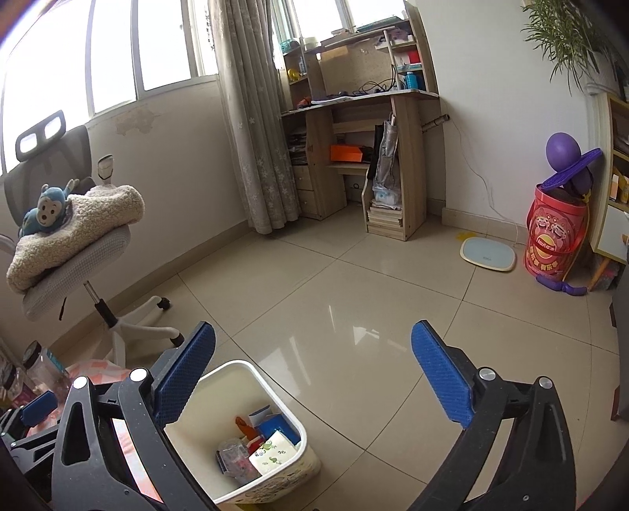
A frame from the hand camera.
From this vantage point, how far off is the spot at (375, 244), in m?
~1.178 m

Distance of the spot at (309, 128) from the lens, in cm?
~129.2 cm

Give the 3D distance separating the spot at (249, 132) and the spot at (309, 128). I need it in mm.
~369 mm

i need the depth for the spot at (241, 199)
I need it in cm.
~152.6 cm

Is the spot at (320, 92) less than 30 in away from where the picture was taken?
no

